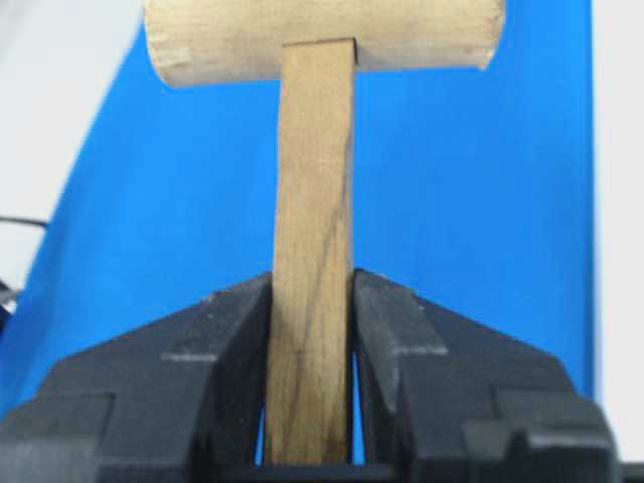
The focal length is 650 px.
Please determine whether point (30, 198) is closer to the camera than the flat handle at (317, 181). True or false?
false

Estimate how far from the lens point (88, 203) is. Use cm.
about 37.2 cm

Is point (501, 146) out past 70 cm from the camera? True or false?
false

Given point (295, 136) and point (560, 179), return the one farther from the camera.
point (560, 179)

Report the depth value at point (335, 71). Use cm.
about 14.6 cm

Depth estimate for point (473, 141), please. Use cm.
about 35.9 cm

